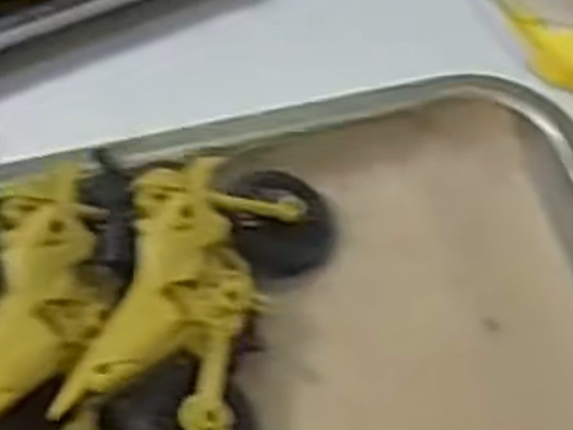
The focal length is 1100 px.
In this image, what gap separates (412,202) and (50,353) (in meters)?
0.136

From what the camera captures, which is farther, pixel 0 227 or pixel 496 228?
pixel 496 228

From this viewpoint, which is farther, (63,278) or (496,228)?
(496,228)

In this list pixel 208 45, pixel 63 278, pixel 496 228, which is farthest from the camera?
pixel 208 45

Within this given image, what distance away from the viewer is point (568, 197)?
37.6 centimetres

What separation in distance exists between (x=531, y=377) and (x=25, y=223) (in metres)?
0.165

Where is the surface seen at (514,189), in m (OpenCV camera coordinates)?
(0.080, -0.009, 0.383)

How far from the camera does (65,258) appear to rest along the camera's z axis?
33.5 centimetres

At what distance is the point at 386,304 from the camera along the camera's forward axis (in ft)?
1.199

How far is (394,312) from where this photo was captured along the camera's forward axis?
0.365 meters

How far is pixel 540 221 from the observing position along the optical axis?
37.6 centimetres

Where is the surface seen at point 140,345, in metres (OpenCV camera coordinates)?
(-0.044, 0.039, 0.332)

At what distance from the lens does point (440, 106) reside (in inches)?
15.66

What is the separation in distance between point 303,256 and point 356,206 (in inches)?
1.09

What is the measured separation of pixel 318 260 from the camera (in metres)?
0.374

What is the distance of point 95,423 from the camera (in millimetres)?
322

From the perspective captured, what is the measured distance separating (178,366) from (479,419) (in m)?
0.096

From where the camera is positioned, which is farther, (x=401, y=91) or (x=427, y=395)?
(x=401, y=91)

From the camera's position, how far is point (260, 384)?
0.347 m

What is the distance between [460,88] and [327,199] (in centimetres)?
6.5

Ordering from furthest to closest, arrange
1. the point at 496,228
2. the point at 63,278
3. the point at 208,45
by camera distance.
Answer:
the point at 208,45
the point at 496,228
the point at 63,278

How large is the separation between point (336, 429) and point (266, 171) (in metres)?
0.095

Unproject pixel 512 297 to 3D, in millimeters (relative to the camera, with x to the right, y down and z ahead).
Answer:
(76, 28, 364)
